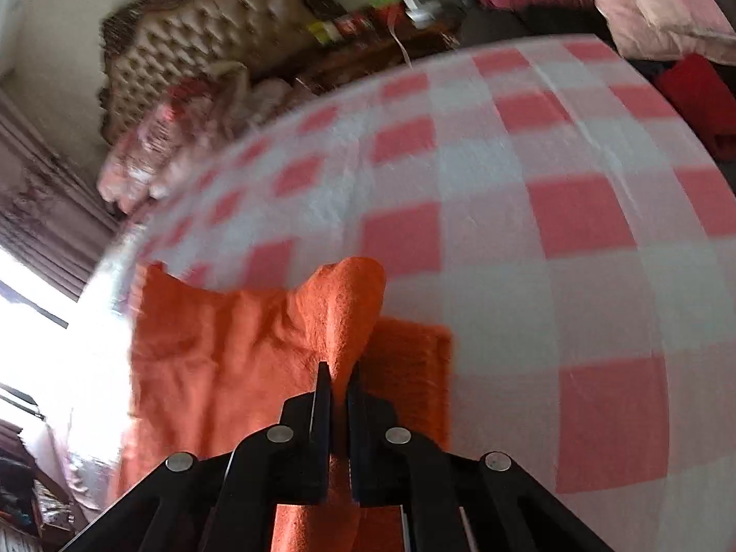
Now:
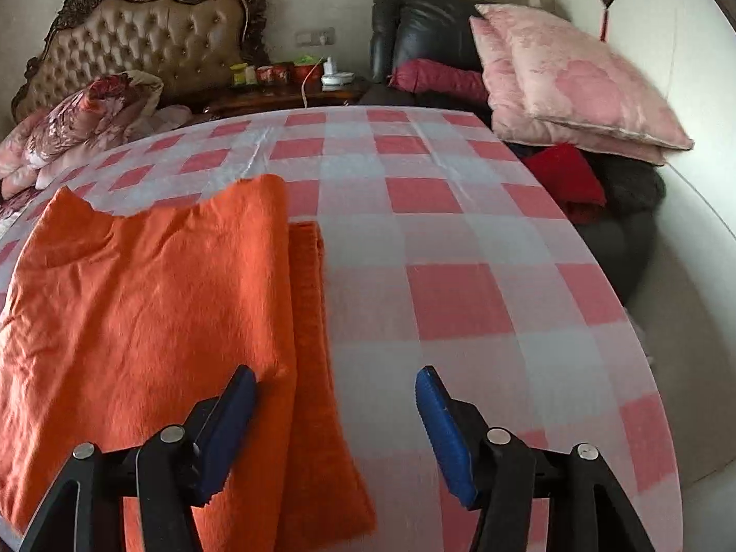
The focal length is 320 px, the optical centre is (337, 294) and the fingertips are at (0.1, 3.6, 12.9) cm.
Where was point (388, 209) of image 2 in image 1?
[537, 250]
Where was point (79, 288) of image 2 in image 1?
[184, 398]
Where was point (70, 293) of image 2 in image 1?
[178, 402]
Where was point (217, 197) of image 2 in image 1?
[301, 290]
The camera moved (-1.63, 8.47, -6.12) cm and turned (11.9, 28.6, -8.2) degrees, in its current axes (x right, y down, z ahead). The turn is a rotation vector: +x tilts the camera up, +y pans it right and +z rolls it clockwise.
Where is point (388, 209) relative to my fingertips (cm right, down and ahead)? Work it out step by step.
Same point in image 1: (537, 250)
Lens distortion: large, but it has little effect on this depth
With the camera's turn undone = (537, 250) rotated by (-11.9, -28.6, 8.2) degrees = (355, 334)
Shift in y = 334 - 209 = 125 px
Pixels from centre = 334 - 294 = 40 px
Depth = (focal length * move down - pixels from centre * move ahead) / shift = (320 * 8.47 - 40 * (-6.12)) / 125 = (2710.4 - (-244.8)) / 125 = 2955.2 / 125 = 23.6 cm
Right of the camera ~ 3.9 cm
Down from the camera ~ -6.5 cm
Offset = (right, down, depth) - fingertips = (3.9, -6.5, 23.6) - (0.1, 3.6, 12.9) = (3.8, -10.1, 10.7) cm
Between the fingers? no
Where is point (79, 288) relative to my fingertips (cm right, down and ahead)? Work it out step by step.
Same point in image 1: (184, 398)
Lens distortion: too large to triangulate
Depth ~ 16.6 cm
Right of the camera ~ -17.6 cm
Down from the camera ~ -0.4 cm
Offset = (right, down, depth) - fingertips = (-17.6, -0.4, 16.6) - (0.1, 3.6, 12.9) = (-17.7, -4.0, 3.7) cm
Between the fingers? no
